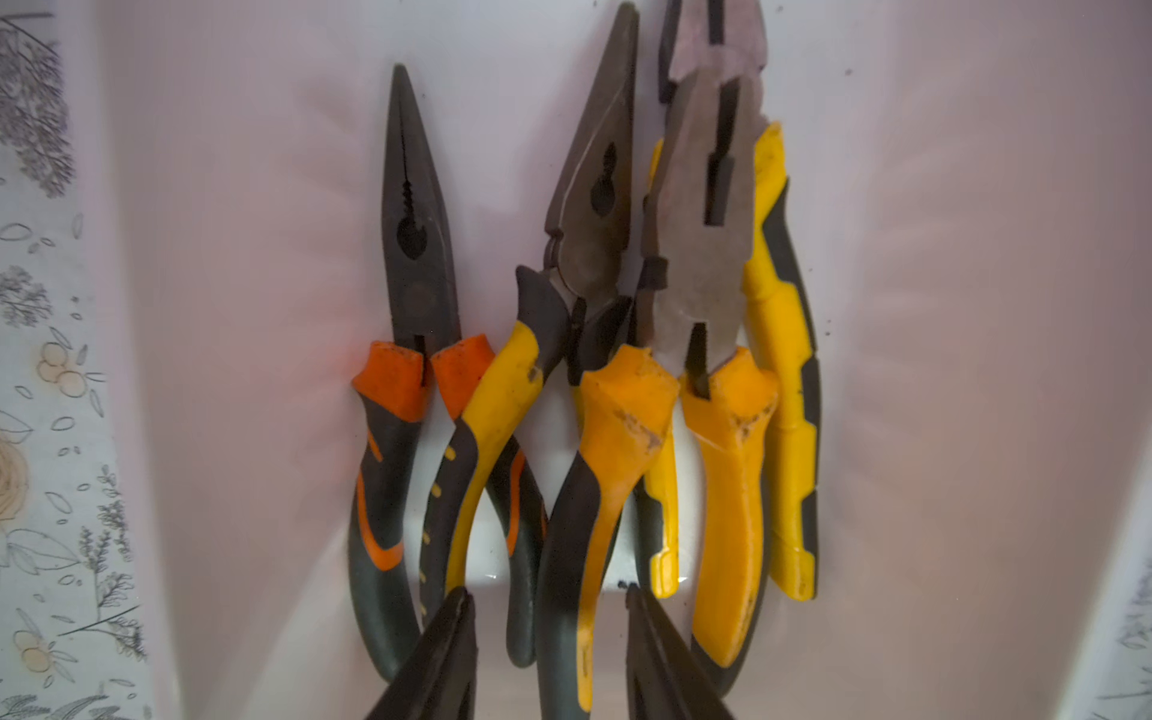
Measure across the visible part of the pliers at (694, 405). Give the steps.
True span ≈ 4.6 cm
Edges: (581, 383), (768, 420)
Span in the image = √((768 − 581)² + (420 − 383)²) = 191 px
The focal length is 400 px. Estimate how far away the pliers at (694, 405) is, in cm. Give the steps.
Distance from the camera = focal length × true span / span in the image = 400 × 4.6 / 191 = 9.6 cm
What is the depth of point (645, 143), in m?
0.107
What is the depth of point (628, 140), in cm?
10.0
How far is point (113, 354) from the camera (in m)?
0.126
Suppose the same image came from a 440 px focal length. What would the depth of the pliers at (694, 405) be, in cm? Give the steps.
Distance from the camera = focal length × true span / span in the image = 440 × 4.6 / 191 = 10.6 cm
